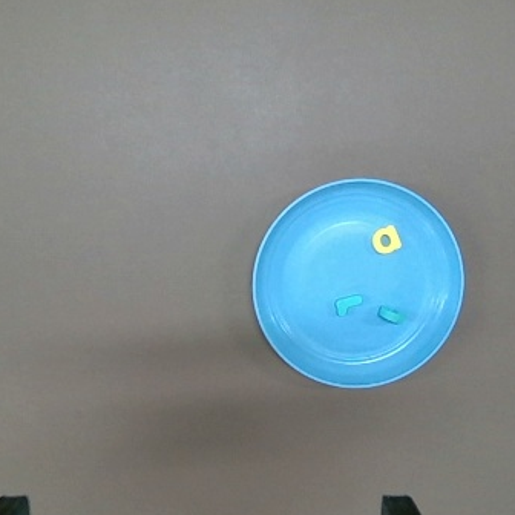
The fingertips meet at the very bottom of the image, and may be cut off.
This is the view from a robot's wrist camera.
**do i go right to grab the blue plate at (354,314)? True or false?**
True.

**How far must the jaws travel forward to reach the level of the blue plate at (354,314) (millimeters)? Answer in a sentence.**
Moving straight along its axis, the tool tip reaches the level of the blue plate at (354,314) after 411 millimetres.

